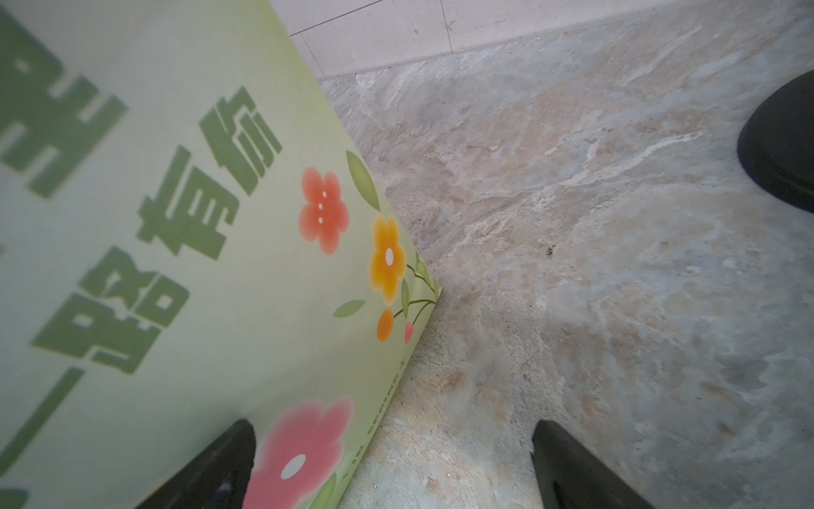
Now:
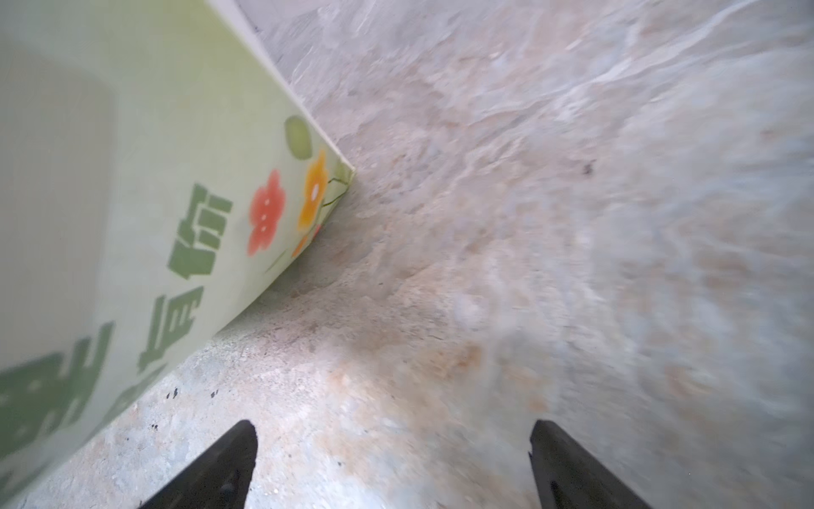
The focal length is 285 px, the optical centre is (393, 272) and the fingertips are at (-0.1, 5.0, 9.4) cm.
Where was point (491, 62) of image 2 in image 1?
[490, 153]
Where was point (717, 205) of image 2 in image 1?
[627, 290]
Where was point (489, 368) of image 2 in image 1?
[469, 388]
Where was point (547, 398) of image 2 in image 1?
[505, 411]
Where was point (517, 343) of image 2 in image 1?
[489, 372]
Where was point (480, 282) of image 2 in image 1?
[468, 326]
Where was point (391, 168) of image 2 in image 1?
[410, 228]
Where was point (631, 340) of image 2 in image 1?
[563, 377]
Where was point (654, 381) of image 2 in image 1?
[573, 405]
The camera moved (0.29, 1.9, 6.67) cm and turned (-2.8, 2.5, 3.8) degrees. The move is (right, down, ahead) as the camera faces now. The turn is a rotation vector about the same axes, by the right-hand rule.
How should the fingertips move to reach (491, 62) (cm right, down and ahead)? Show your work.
Match in image 1: (490, 153)
Lens distortion: small
With the camera's turn undone = (490, 153) rotated by (2.8, -2.5, -3.8) degrees = (470, 132)
Parallax in y = 132 - 62 = 70 px
Pixels from centre = 132 - 272 = -140 px
Depth = (focal length * move down - pixels from centre * move ahead) / parallax = (285 * 1.9 - (-140) * 6.67) / 70 = (541.5 - (-933.8)) / 70 = 1475.3 / 70 = 21.1 cm
Right of the camera ≈ 7.3 cm
Down from the camera ≈ -14.6 cm
From the fingertips = (right, down, depth) - fingertips = (7.3, -14.6, 21.1) - (-0.1, 5.0, 9.4) = (7.4, -19.6, 11.7) cm
Would the fingertips close on that exact spot? no
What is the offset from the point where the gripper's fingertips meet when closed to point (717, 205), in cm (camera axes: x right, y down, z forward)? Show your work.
Match in image 1: (627, 290)
Lens distortion: small
With the camera's turn undone = (627, 290) rotated by (2.8, -2.5, -3.8) degrees = (607, 261)
Parallax in x = 607 - 717 = -110 px
Pixels from centre = 607 - 393 = 214 px
Depth = (focal length * move right - pixels from centre * move ahead) / parallax = (285 * 0.29 - 214 * 6.67) / (-110) = (82.65 - 1427.38) / (-110) = -1344.73 / (-110) = 12.2 cm
Right of the camera = (x - centre x) * depth / focal length = (717 - 393) * 12.2 / 285 = 13.9 cm
Down from the camera = (y - centre y) * depth / focal length = (205 - 272) * 12.2 / 285 = -2.9 cm
From the fingertips = (right, down, depth) - fingertips = (13.9, -2.9, 12.2) - (-0.1, 5.0, 9.4) = (14.0, -7.9, 2.8) cm
Would the fingertips close on that exact spot? no
